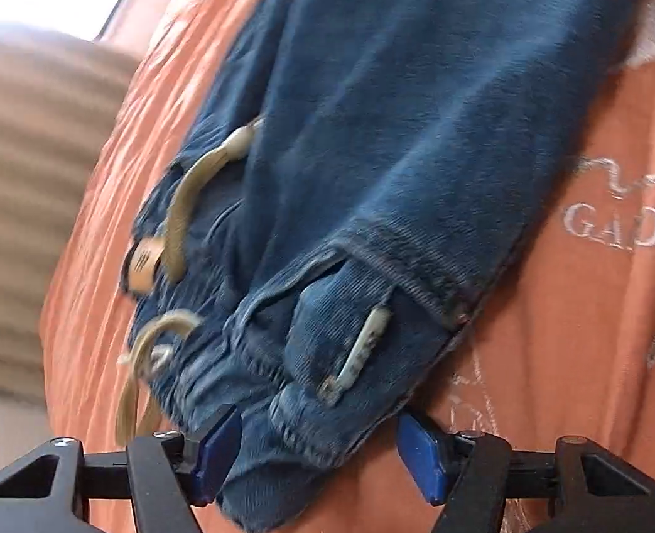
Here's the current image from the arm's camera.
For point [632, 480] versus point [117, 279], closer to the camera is point [632, 480].
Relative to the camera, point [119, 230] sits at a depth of 57.1 cm.
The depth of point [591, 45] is 12.0 cm.
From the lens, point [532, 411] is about 11.2 cm away.
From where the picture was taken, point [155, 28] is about 168.2 cm away.
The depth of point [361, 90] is 18.9 cm.
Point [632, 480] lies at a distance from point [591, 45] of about 12.5 cm.
